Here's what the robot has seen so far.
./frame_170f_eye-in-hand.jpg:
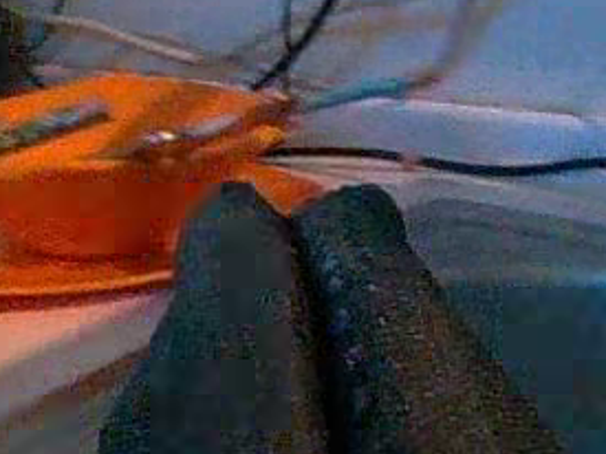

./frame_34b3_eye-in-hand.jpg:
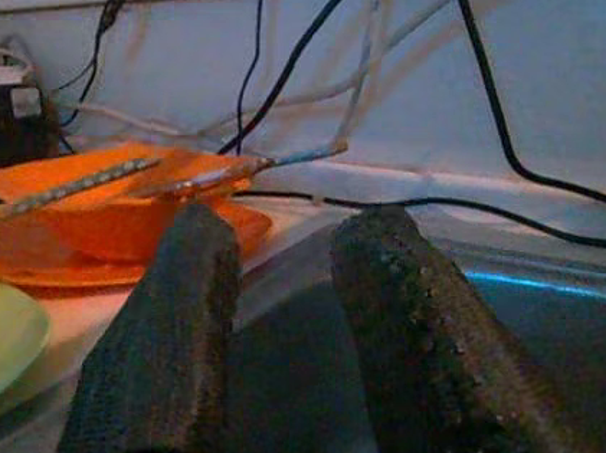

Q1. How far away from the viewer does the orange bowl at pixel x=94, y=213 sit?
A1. Roughly 34 cm.

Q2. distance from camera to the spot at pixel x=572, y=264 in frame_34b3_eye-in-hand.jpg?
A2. Roughly 41 cm.

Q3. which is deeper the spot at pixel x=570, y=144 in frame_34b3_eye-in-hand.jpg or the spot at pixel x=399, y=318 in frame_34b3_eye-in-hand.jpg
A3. My answer is the spot at pixel x=570, y=144 in frame_34b3_eye-in-hand.jpg.

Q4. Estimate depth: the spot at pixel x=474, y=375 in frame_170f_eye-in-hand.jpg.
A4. Somewhere near 7 cm.

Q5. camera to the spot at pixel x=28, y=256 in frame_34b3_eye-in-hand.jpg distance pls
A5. I'd estimate 40 cm.

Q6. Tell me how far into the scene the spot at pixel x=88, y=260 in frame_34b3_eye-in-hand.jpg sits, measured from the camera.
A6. Roughly 40 cm from the viewpoint.

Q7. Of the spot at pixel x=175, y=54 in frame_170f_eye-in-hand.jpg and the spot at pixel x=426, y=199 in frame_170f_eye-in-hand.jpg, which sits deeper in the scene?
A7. The spot at pixel x=175, y=54 in frame_170f_eye-in-hand.jpg lies farther out.

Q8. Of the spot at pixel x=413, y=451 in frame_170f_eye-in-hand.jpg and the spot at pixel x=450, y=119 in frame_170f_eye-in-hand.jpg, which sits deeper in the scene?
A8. That would be the spot at pixel x=450, y=119 in frame_170f_eye-in-hand.jpg.

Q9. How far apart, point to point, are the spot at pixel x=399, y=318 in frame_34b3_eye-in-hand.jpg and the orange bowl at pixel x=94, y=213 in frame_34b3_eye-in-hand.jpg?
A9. Roughly 30 cm in a straight line.

